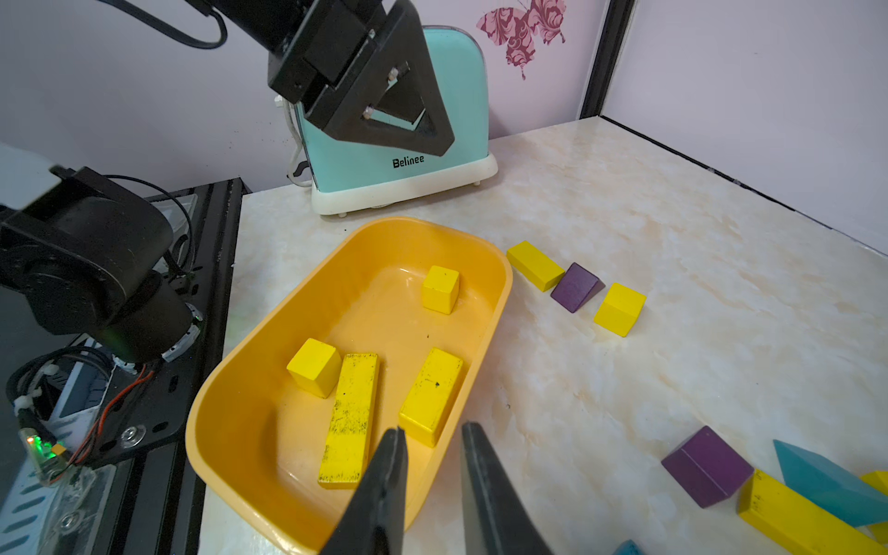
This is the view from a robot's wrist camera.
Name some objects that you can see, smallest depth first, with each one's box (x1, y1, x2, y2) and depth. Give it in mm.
1. purple block: [662, 426, 754, 508], 194 mm
2. yellow block: [318, 354, 379, 489], 216 mm
3. yellow block: [399, 348, 464, 448], 221 mm
4. yellow plastic bin: [186, 217, 512, 553], 235 mm
5. yellow block: [287, 338, 342, 398], 247 mm
6. yellow block: [593, 283, 646, 337], 281 mm
7. yellow block: [422, 266, 459, 314], 297 mm
8. purple block: [551, 263, 605, 313], 313 mm
9. yellow block: [506, 241, 565, 292], 337 mm

